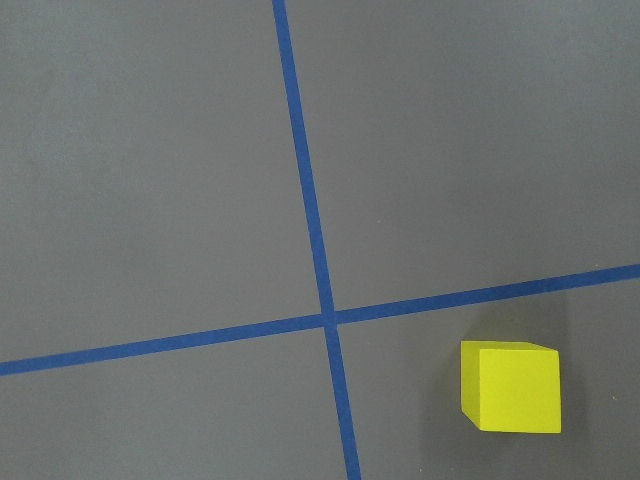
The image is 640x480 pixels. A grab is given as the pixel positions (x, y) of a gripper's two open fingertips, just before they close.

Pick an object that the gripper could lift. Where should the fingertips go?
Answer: [[461, 426], [544, 334]]

